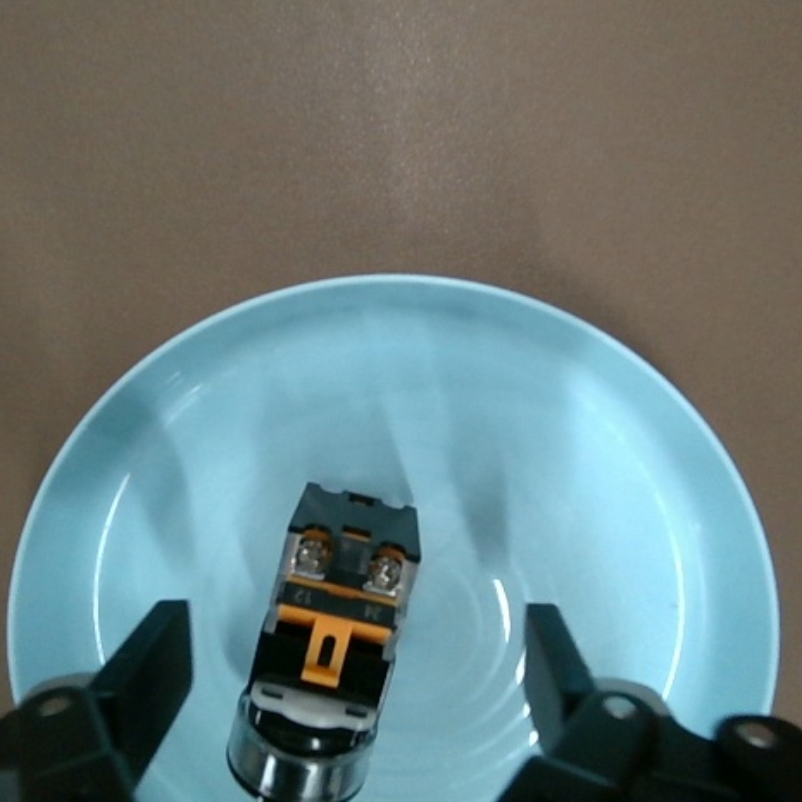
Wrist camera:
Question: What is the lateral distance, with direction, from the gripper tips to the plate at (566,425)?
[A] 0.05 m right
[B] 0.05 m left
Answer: [A]

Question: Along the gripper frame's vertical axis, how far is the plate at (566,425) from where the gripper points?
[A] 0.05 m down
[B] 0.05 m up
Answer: [B]

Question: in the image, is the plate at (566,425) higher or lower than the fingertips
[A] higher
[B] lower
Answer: [A]

